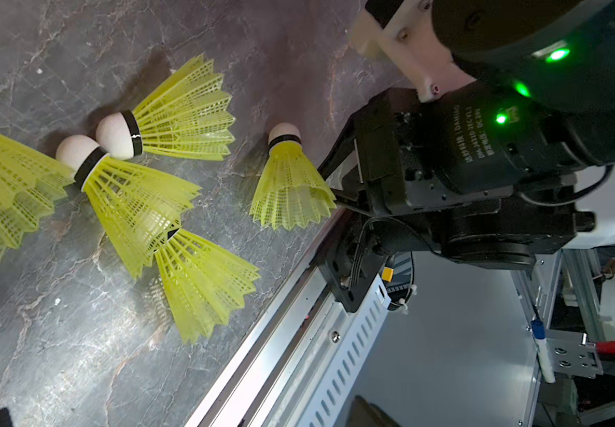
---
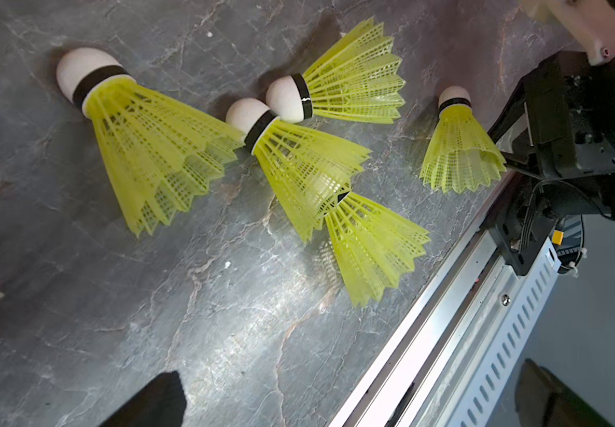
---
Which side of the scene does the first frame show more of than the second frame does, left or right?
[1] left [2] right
2
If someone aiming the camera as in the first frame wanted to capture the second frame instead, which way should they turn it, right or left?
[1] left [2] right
1
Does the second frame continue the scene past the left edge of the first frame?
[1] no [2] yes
2
